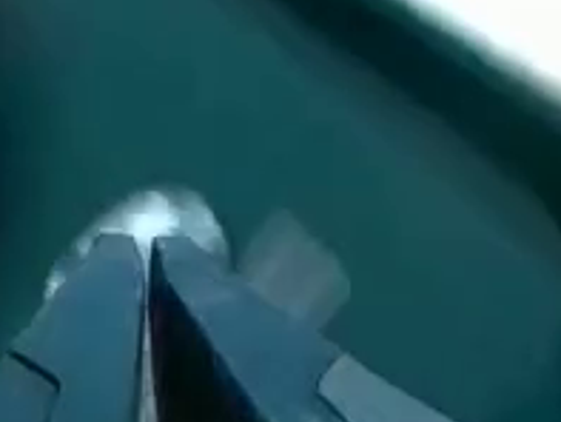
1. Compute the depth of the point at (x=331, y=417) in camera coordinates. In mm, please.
I'd estimate 68 millimeters.
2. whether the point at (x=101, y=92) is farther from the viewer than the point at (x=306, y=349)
yes
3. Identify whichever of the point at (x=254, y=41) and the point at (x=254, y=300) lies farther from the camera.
The point at (x=254, y=41), by depth.
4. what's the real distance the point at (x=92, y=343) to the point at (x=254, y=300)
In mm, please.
Straight line: 18 millimeters.
